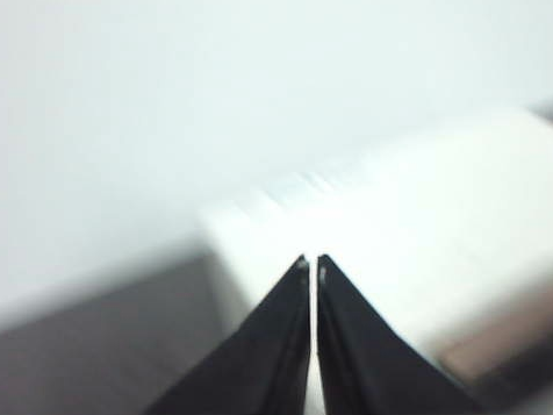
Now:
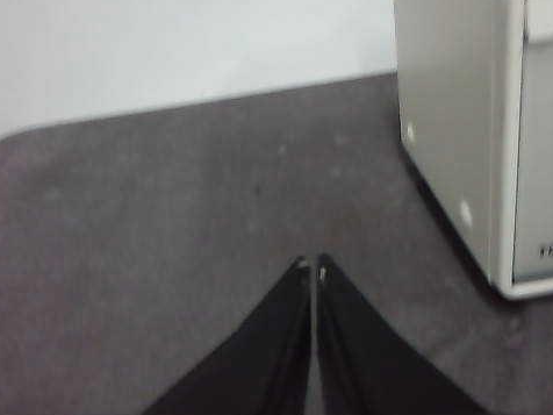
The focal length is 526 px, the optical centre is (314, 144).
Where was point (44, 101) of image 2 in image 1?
out of view
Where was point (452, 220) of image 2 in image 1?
out of view
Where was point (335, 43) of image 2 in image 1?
[160, 229]
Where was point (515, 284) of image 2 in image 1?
out of view
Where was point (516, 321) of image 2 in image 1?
out of view
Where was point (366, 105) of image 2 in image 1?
[199, 295]
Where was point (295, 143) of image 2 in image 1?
[134, 364]
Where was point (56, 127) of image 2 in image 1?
out of view
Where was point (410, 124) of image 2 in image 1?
hidden
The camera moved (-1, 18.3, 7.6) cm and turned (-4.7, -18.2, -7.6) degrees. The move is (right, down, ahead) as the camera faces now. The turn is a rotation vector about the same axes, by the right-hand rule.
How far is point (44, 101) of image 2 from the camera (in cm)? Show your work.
Same point in image 1: out of view, so can't triangulate
Depth ≈ 72.2 cm
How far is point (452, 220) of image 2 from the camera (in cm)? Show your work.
Same point in image 1: out of view, so can't triangulate
Depth ≈ 35.6 cm
